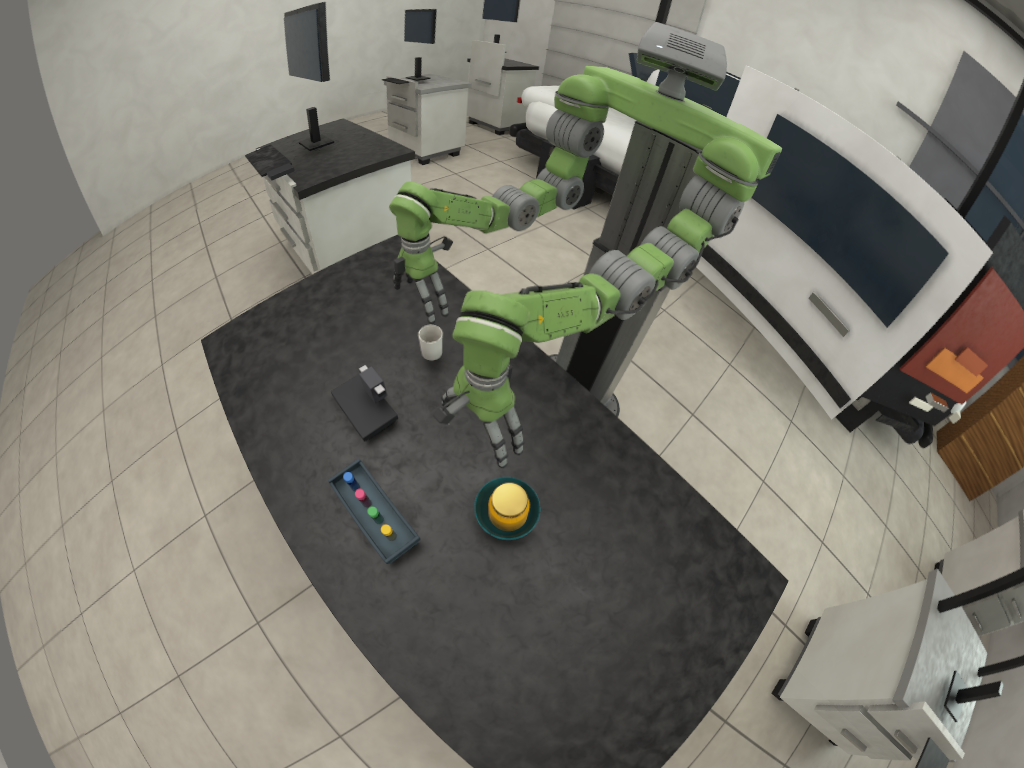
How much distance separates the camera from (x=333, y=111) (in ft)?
13.441

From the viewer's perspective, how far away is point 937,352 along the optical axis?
3.946 feet

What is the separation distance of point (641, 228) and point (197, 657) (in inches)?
97.08

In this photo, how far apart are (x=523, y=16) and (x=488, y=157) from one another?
3.024m

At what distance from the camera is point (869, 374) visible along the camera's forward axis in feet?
4.460

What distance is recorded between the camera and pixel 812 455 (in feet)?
6.542

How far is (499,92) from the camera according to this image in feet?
12.010

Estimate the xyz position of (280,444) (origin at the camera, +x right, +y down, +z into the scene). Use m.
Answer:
(-0.621, 0.162, 0.899)

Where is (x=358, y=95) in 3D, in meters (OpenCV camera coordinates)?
(-2.210, -4.154, 4.160)

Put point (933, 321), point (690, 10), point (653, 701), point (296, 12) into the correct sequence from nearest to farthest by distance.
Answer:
point (653, 701)
point (933, 321)
point (296, 12)
point (690, 10)

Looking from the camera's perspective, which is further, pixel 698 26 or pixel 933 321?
pixel 698 26

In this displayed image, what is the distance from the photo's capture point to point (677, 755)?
1022mm

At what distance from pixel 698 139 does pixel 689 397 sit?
175.3 cm

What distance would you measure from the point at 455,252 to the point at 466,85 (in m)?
2.007

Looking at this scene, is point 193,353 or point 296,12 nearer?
point 296,12

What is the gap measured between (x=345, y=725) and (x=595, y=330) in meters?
1.895

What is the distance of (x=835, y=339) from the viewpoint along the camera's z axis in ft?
4.922

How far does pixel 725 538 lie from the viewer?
886 millimetres

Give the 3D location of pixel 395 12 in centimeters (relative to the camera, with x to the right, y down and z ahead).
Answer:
(-162.3, -517.5, 341.4)

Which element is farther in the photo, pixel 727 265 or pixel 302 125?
pixel 302 125

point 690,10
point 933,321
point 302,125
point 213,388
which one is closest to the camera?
point 933,321

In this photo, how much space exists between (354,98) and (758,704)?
7296 millimetres

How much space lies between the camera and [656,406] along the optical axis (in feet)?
6.794
